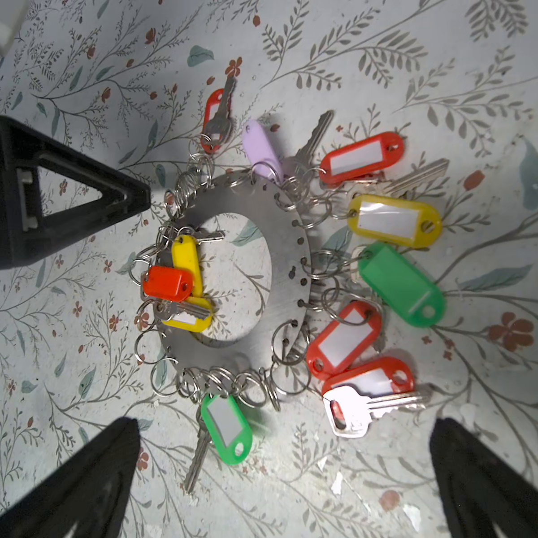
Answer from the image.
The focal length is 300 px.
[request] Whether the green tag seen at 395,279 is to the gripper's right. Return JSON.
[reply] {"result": true}
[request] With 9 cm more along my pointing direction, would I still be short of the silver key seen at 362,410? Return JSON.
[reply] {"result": false}
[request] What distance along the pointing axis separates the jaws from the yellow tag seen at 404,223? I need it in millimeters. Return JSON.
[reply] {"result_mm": 86}
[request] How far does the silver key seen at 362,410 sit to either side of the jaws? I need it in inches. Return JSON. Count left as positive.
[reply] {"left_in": -1.6}
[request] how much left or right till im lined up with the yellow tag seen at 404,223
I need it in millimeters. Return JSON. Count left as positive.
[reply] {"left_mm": -64}
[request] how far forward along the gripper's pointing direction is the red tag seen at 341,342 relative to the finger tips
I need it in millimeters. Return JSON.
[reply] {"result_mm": 66}
